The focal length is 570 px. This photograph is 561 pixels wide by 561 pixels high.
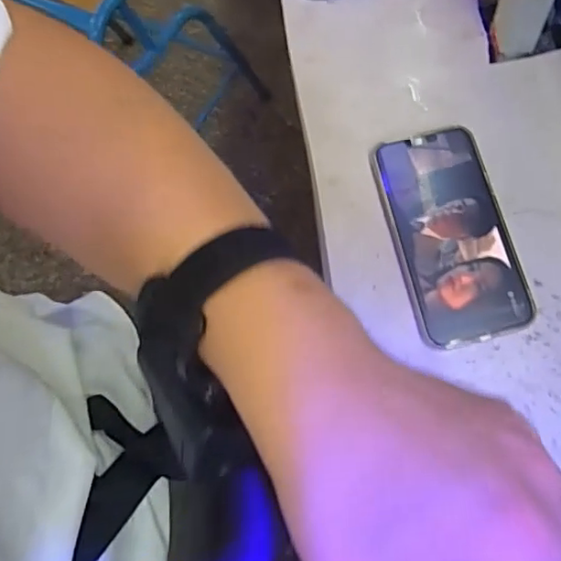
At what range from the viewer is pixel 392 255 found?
406 mm

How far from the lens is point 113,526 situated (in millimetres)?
407

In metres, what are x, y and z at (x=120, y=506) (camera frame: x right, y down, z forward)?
(-0.095, 0.140, 0.409)

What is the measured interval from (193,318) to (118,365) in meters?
0.292

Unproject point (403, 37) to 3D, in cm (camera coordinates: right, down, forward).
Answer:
(10.7, -21.0, 45.9)

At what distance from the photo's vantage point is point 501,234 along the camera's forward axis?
0.396 metres

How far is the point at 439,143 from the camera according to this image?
1.373ft

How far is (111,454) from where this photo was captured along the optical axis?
0.433m

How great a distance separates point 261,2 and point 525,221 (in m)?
1.122

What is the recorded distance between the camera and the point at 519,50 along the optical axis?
0.426 m

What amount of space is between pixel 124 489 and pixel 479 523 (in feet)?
0.966

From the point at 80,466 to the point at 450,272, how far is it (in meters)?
0.263

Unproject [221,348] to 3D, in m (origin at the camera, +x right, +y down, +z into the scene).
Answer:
(-0.019, 0.023, 0.217)

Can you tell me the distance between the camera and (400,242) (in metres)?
0.407

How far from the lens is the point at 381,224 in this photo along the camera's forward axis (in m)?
0.417

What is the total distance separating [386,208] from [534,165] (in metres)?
0.123

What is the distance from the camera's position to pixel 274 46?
1.329 metres
